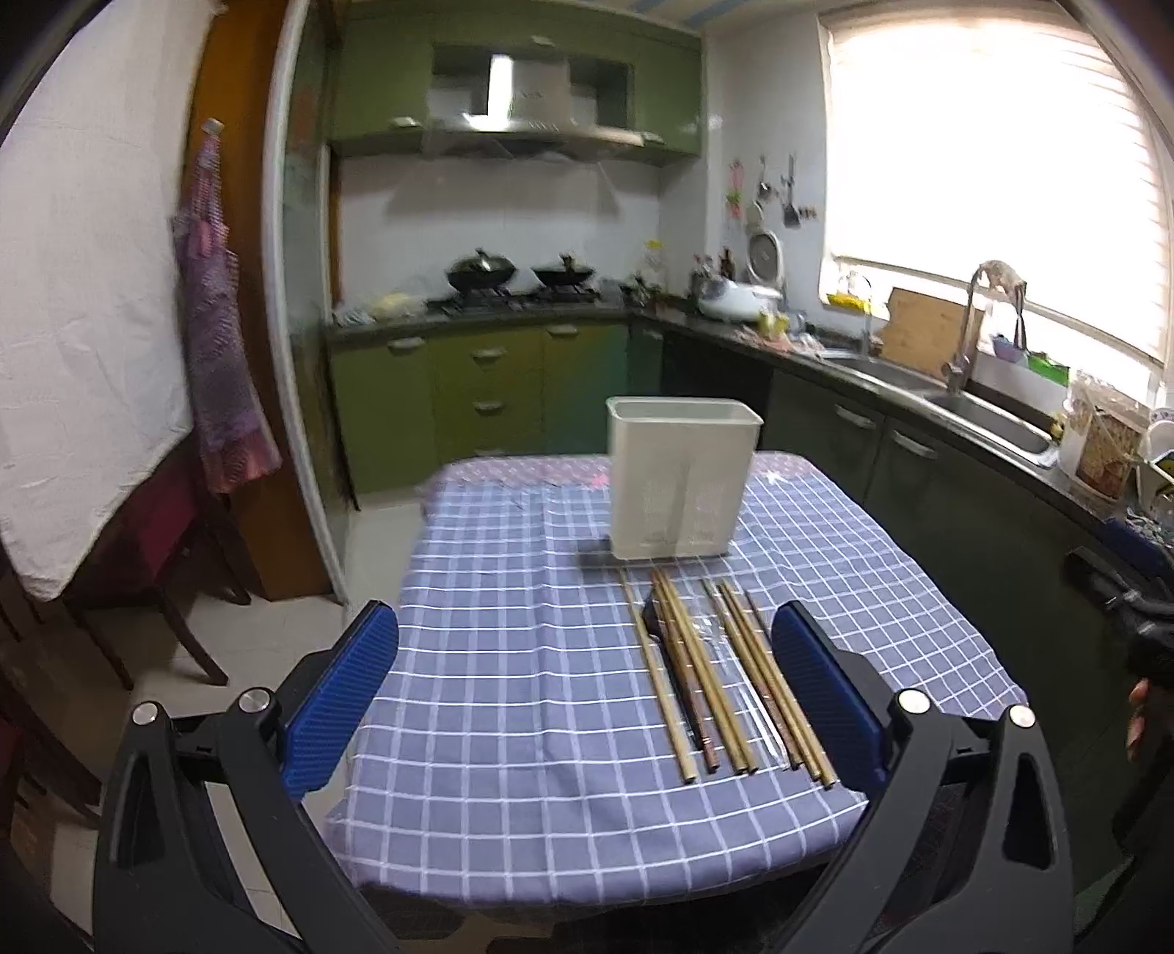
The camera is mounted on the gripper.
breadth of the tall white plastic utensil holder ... 13.9 cm
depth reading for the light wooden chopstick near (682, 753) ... 27.0 cm
